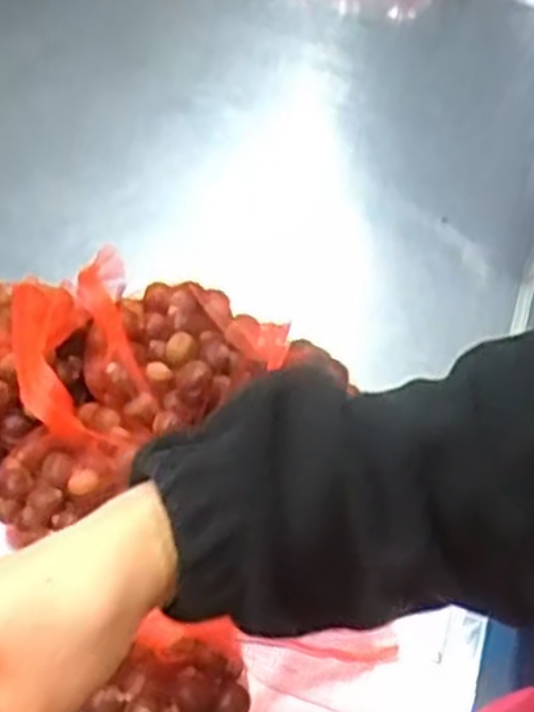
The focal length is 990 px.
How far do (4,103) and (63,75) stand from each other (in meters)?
0.063

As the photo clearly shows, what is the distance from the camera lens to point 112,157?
887mm

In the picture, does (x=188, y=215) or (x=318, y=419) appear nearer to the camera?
(x=318, y=419)

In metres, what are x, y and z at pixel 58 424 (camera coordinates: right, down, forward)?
(-0.121, 0.041, 0.591)

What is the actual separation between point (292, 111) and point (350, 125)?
0.055m

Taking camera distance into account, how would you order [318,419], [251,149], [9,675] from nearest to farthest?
[9,675] → [318,419] → [251,149]

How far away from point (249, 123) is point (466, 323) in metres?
0.293

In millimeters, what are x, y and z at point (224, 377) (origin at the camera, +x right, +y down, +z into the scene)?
(-29, 15, 684)

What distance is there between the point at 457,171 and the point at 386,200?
8.0 centimetres

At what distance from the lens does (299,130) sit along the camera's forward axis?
936mm

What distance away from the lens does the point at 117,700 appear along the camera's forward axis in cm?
53.5

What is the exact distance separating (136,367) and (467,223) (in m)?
0.350

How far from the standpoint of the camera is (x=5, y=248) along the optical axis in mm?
812

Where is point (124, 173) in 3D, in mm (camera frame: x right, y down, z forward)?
(-119, -152, 882)

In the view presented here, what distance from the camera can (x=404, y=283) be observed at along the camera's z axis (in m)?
0.788

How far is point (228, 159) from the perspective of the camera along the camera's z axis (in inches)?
35.84

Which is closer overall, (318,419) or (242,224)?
(318,419)

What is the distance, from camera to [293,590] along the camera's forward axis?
14.08 inches

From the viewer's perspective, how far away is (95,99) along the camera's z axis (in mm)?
912

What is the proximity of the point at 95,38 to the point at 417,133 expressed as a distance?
29.5 centimetres

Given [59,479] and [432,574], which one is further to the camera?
[59,479]

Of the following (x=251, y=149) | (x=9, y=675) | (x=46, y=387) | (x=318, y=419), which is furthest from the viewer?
(x=251, y=149)

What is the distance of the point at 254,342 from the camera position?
655 millimetres
